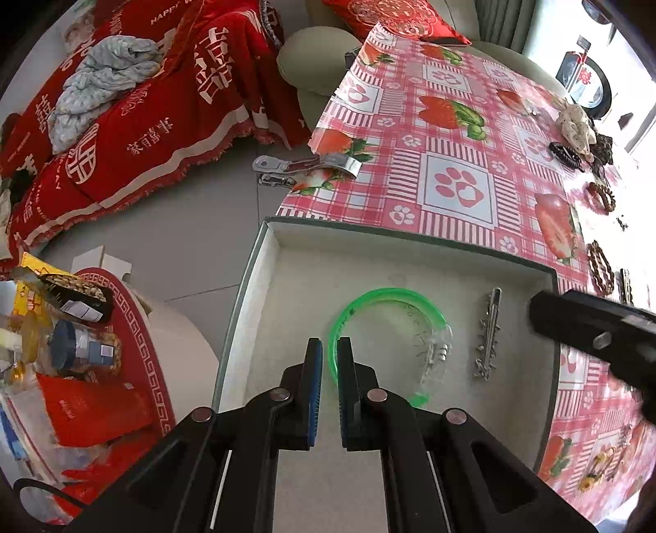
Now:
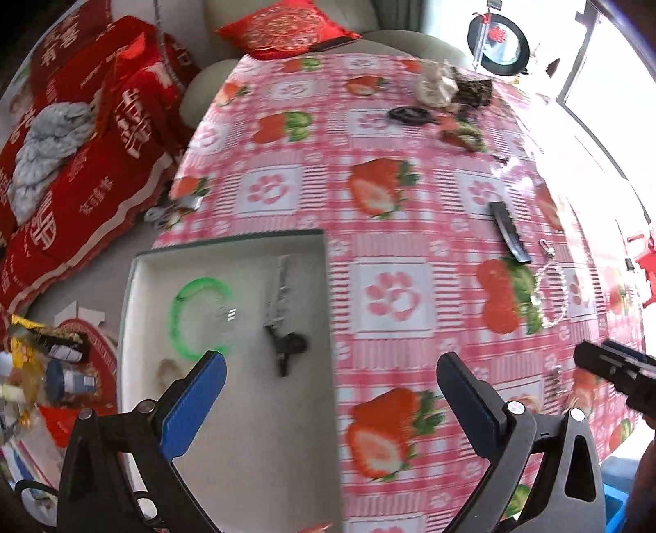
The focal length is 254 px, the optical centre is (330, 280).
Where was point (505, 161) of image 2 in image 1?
[624, 227]
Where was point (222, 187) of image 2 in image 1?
[392, 160]
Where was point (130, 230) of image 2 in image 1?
[178, 182]
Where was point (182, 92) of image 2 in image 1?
[277, 46]
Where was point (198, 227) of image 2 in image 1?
[362, 204]
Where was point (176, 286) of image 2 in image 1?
[332, 283]
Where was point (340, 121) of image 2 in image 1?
[512, 136]
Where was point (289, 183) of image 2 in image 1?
[482, 188]
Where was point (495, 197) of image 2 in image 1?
[621, 263]
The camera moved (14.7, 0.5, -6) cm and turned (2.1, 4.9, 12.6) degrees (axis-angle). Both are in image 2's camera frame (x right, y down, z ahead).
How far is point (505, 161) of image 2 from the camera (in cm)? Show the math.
Same point in image 1: (624, 227)
Lens distortion: too large to triangulate
Depth by eye ≈ 26.5 cm
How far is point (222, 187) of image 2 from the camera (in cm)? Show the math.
Same point in image 1: (392, 160)
Lens distortion: too large to triangulate
Depth by eye ≈ 27.4 cm
